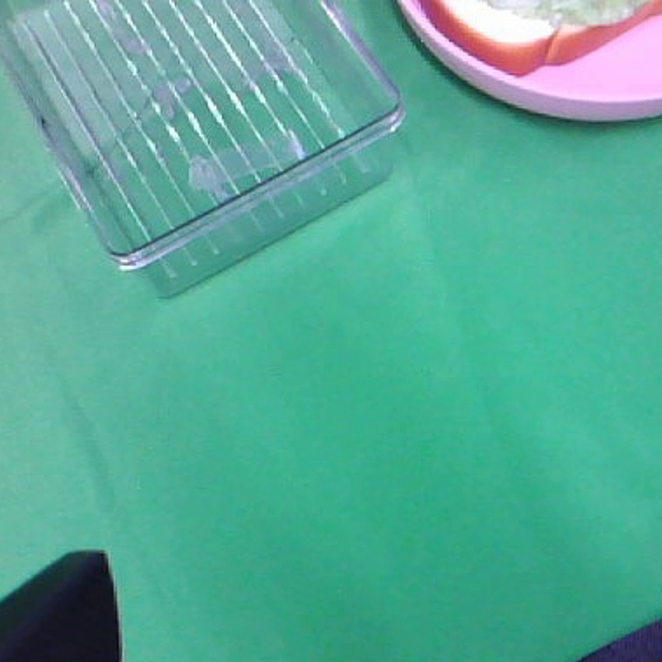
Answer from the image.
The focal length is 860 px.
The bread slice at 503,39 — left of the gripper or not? no
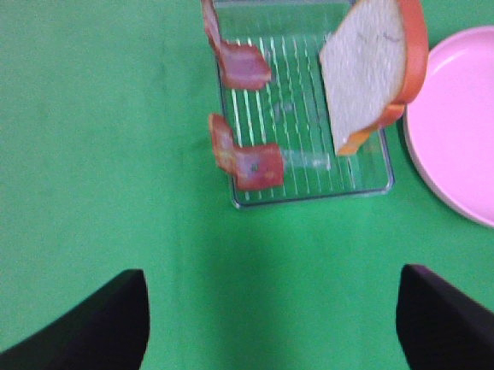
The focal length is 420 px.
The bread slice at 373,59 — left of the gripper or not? no
